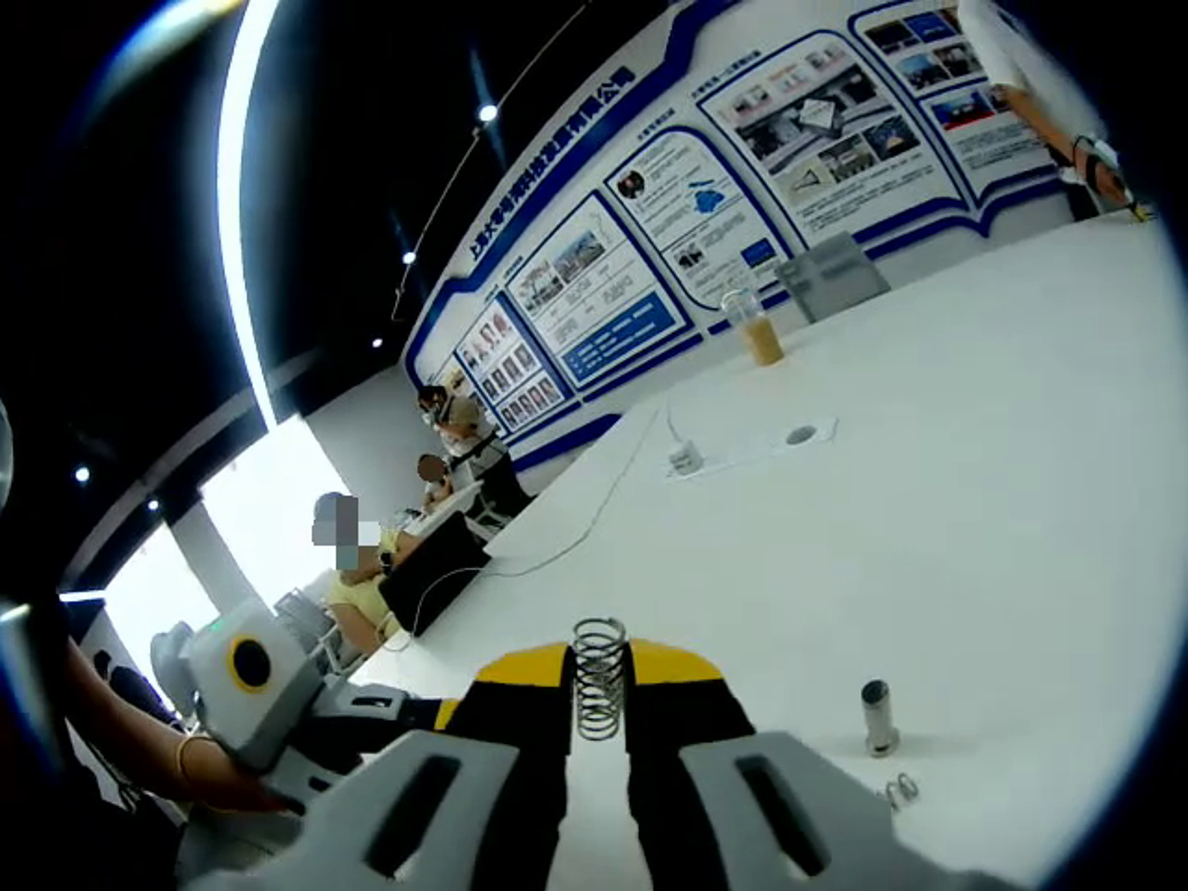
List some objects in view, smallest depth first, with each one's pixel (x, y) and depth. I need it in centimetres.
1. metal cylinder: [875, 739], 10.4 cm
2. white power plug: [684, 455], 52.7 cm
3. black laptop: [422, 587], 62.7 cm
4. gray chair: [834, 277], 130.8 cm
5. gray chair: [320, 635], 170.3 cm
6. gray chair: [483, 513], 240.4 cm

